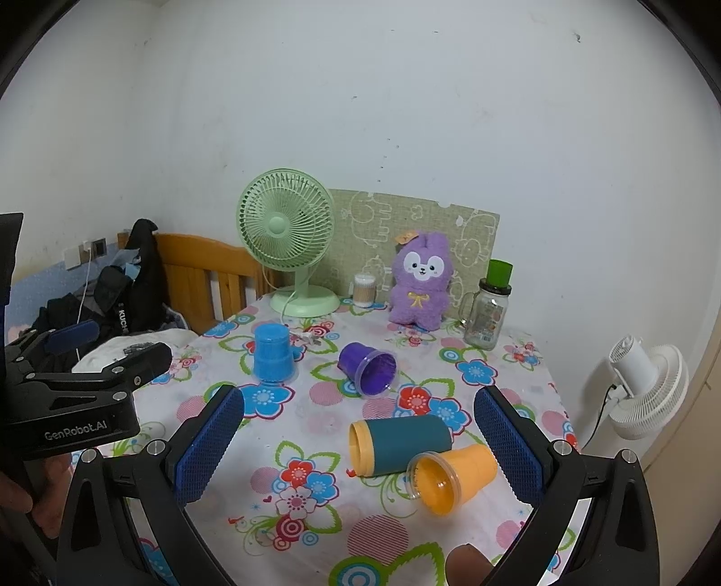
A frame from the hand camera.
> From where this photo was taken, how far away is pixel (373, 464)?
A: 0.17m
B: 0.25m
B: 0.25m
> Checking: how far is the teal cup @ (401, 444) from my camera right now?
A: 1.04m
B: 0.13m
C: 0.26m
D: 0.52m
C: 0.26m
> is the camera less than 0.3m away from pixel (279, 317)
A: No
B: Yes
A: No
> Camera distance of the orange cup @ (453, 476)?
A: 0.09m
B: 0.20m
B: 0.20m
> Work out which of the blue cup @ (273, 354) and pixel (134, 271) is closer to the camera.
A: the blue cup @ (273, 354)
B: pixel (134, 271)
A: the blue cup @ (273, 354)
